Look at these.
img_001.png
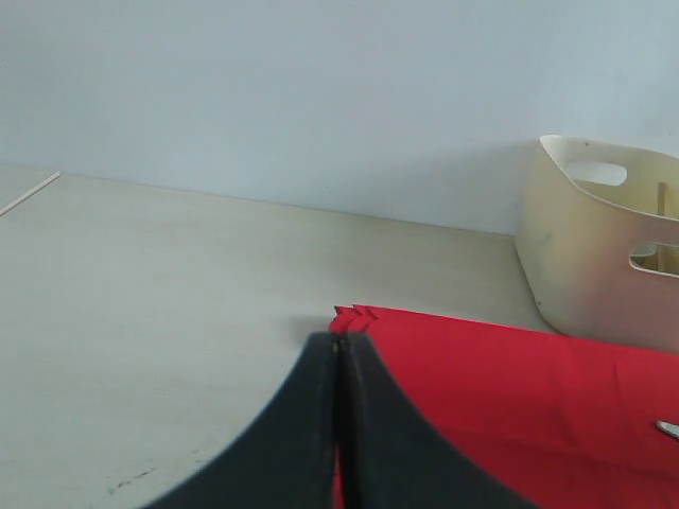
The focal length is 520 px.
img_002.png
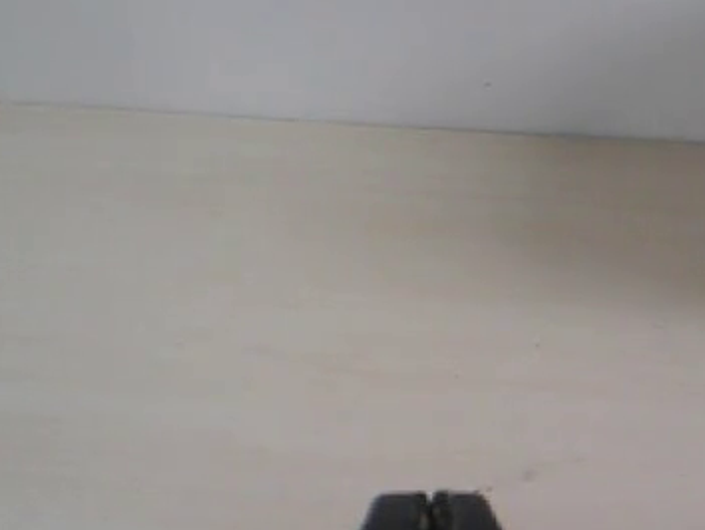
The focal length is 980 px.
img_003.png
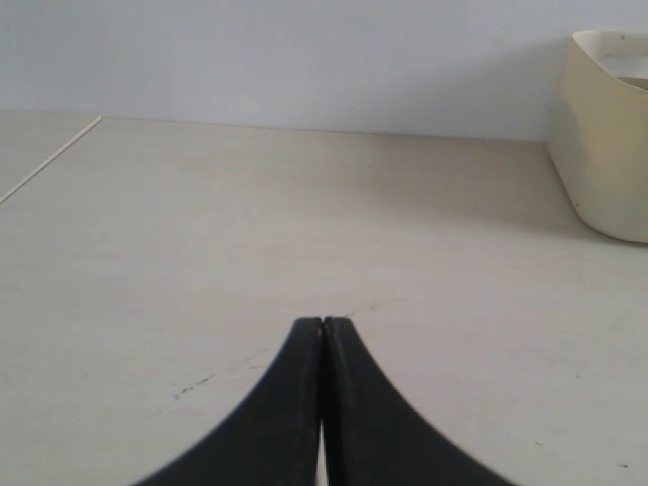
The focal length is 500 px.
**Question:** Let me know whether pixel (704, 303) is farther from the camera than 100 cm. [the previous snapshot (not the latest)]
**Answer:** no

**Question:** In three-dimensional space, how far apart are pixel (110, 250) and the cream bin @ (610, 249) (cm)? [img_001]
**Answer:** roughly 48.3 cm

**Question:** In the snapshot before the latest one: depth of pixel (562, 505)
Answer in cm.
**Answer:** The depth is 37.8 cm.

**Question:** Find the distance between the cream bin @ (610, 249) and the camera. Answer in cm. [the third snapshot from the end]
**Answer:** About 45.7 cm.

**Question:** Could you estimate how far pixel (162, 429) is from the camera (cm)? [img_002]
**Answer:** Pixel (162, 429) sits about 42.8 cm away.

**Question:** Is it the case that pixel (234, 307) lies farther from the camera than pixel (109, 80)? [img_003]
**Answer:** no

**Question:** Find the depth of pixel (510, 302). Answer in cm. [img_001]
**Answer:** 55.7 cm or so.

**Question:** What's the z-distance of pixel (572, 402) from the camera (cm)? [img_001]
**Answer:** I'd say 41.5 cm.

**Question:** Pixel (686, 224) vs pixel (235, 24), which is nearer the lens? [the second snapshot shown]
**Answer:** Pixel (686, 224) sits closer.

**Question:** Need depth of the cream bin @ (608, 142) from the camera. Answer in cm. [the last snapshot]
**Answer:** Depth: 45.7 cm.

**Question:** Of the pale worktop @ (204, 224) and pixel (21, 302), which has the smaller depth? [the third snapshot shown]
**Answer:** Pixel (21, 302) is closer to the camera.

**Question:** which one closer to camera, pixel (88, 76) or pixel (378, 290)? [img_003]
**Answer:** Pixel (378, 290) is the nearer one.

